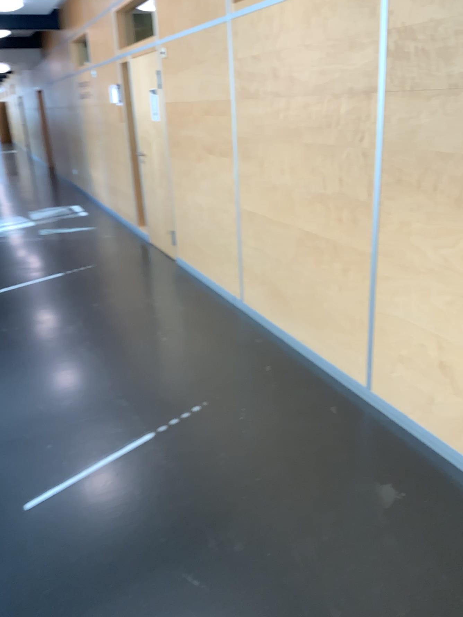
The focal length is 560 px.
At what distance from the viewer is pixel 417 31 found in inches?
84.4

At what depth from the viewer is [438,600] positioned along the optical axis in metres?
1.81

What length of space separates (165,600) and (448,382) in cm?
140

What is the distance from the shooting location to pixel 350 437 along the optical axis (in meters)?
2.69

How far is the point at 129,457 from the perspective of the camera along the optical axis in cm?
261

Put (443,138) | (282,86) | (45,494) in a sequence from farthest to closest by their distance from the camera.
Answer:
(282,86), (45,494), (443,138)

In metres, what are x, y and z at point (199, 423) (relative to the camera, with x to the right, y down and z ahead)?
(-0.17, 0.59, 2.86)

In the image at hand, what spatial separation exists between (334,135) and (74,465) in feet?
6.60

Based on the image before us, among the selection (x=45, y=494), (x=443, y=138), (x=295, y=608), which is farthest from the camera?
(x=45, y=494)

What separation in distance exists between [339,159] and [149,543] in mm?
1942

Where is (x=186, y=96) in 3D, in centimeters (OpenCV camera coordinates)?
(-36, -169, 445)

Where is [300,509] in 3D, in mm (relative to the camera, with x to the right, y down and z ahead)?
(275, 803, 2232)

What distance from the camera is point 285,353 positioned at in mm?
3617

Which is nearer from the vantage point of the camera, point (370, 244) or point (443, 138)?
point (443, 138)

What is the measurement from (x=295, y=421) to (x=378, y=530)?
818 millimetres

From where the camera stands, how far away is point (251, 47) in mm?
3373

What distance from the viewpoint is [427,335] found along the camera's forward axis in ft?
7.89

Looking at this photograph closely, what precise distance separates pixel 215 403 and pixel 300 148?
58.1 inches

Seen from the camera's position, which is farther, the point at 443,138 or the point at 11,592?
the point at 443,138

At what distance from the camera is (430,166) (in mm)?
2217

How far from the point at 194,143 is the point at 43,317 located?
1.82m

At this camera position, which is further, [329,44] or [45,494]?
[329,44]

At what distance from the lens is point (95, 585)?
1.93 meters
